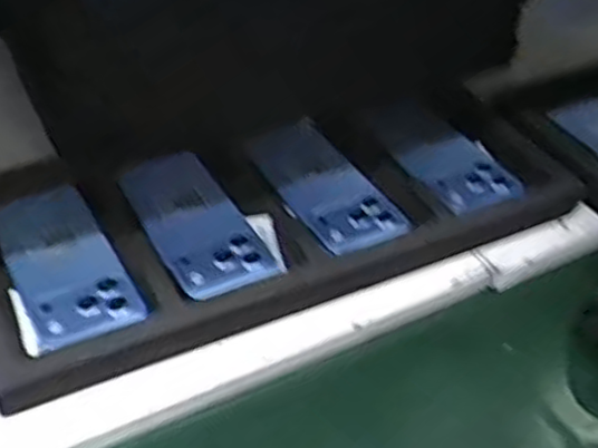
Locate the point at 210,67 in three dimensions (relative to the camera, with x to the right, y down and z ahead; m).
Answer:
(-0.077, -0.136, 0.701)

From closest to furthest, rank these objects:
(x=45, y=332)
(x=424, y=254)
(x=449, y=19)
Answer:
(x=45, y=332) < (x=424, y=254) < (x=449, y=19)

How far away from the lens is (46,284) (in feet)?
1.905

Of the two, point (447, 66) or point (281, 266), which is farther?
point (447, 66)

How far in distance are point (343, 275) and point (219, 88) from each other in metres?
0.209

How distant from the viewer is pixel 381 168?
652 mm

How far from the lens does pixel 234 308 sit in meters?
0.577

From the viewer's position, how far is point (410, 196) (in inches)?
24.89

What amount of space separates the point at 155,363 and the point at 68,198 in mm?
177

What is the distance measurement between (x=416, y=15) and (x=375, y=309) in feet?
0.885

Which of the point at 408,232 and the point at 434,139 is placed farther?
the point at 434,139

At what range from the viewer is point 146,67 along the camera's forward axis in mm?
683

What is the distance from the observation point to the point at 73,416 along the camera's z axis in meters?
0.522

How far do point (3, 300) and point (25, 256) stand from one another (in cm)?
4.4

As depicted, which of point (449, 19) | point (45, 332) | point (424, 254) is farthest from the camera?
point (449, 19)

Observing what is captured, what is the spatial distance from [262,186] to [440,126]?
166mm

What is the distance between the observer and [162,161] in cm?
66.5

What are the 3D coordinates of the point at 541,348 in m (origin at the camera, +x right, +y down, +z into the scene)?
(0.172, 0.088, 0.581)

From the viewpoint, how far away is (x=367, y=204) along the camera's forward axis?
636mm

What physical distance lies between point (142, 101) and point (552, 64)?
1.865 feet

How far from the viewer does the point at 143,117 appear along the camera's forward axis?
2.219ft

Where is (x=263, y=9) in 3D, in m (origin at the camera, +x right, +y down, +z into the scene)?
(-0.030, -0.182, 0.683)

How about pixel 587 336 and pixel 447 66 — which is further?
pixel 447 66
